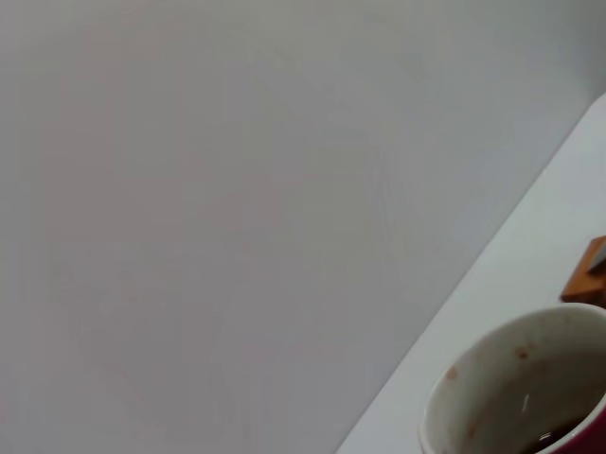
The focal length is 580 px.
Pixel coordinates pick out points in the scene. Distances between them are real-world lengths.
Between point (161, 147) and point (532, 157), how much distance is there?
1.307ft

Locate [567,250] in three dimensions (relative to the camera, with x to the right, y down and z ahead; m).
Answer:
(0.220, 0.017, 0.474)

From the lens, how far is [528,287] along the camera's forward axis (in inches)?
18.38

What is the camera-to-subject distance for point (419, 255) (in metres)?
0.518

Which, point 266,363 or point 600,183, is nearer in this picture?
point 266,363

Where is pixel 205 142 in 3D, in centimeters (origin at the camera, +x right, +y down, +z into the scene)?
(-6.5, -6.3, 41.6)

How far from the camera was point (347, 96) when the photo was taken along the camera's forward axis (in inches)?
19.15

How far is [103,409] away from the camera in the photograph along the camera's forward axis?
0.372m

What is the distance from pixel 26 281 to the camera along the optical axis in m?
0.350

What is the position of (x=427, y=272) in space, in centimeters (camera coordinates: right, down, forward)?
(11.8, 3.9, 52.1)

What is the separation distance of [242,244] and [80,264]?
0.114 meters

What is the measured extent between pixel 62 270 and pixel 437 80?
37.0 centimetres

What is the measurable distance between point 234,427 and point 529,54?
0.481 meters

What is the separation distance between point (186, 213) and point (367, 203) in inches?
6.43

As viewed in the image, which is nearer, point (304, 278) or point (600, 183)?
point (304, 278)

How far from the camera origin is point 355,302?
1.566 ft

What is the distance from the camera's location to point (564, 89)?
64.3 cm

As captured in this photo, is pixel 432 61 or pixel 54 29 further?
pixel 432 61

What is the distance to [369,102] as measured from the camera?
0.498m

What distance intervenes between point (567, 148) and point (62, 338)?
1.749 ft

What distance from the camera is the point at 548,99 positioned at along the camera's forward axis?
626 millimetres

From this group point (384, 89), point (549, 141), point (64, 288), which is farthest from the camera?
point (549, 141)

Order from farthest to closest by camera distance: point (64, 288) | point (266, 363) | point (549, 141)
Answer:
1. point (549, 141)
2. point (266, 363)
3. point (64, 288)
